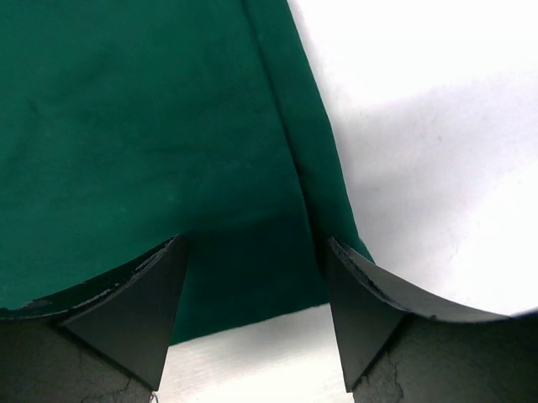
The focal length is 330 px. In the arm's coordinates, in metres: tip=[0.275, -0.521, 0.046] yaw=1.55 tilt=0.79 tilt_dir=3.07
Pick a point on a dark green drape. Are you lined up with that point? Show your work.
Dark green drape: at (160, 119)
Going straight down, the gripper lands at: (256, 238)
Gap right in the picture ≈ -0.042 m
Gap up in the picture ≈ 0.055 m
Picture right, in the arm's axes = (cos(yaw), sin(yaw)) = (cos(1.55), sin(1.55)) = (0.021, 1.000)
Picture up, in the arm's axes = (-sin(yaw), cos(yaw)) = (-1.000, 0.021)
Move = gap right · picture right + gap up · picture up = -0.042 · (0.021, 1.000) + 0.055 · (-1.000, 0.021) = (-0.056, -0.041) m
New position = tip + move = (0.275, -0.521) + (-0.056, -0.041) = (0.219, -0.562) m
Distance to move = √((-0.056)² + (-0.041)²) = 0.069 m
Lined up (within 0.02 m)? 0.069 ≥ 0.02, so no
